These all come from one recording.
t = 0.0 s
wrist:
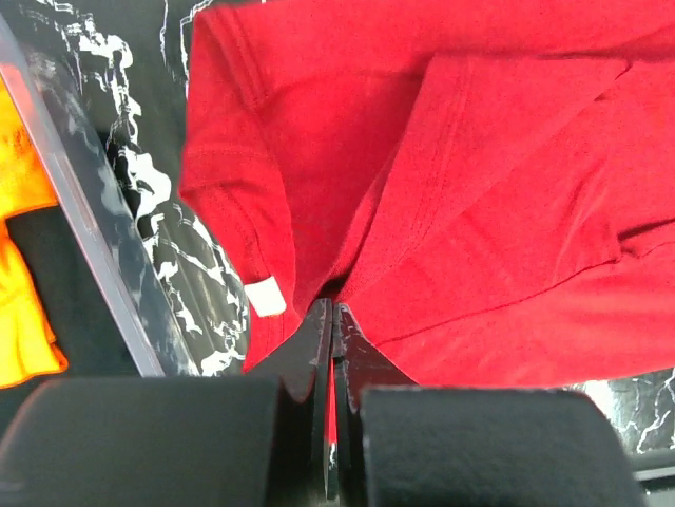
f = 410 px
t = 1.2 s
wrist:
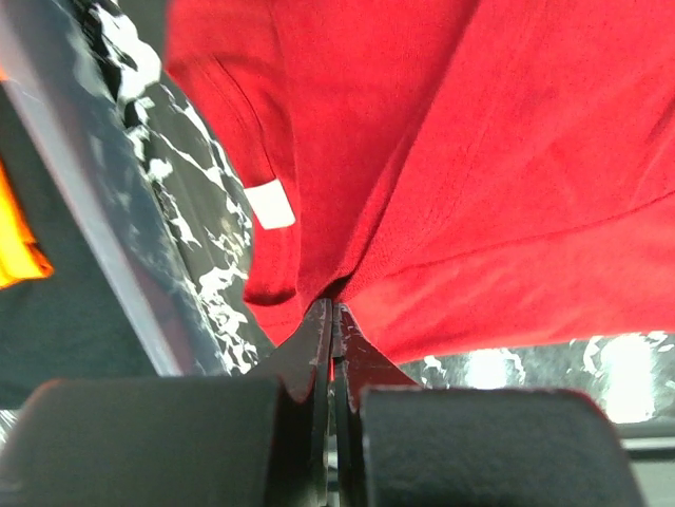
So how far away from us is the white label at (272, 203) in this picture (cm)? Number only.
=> 23.3
